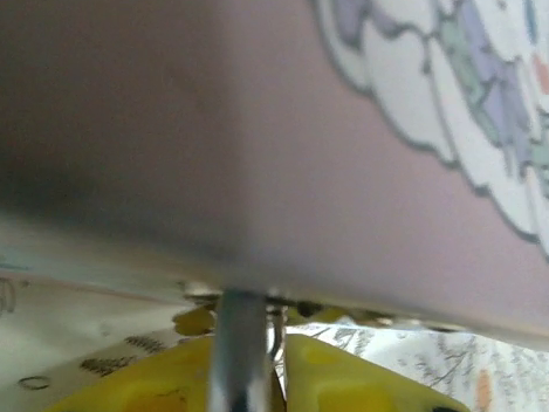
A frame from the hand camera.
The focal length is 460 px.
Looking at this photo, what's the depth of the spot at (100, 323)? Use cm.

Close to 8.9 centimetres.

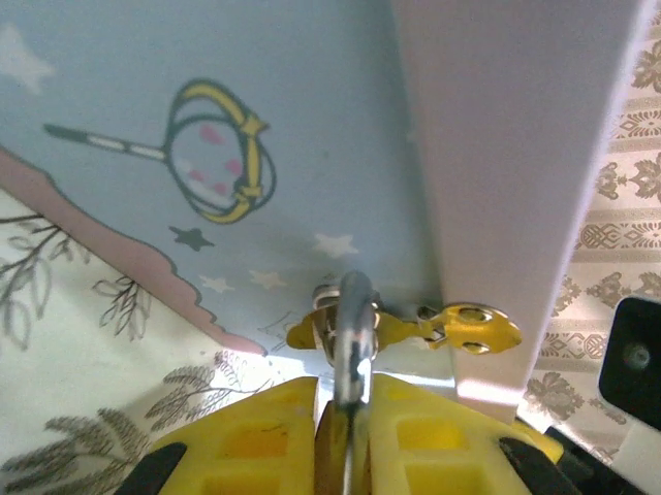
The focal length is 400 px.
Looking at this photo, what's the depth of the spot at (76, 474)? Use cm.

Close to 6.8 centimetres.

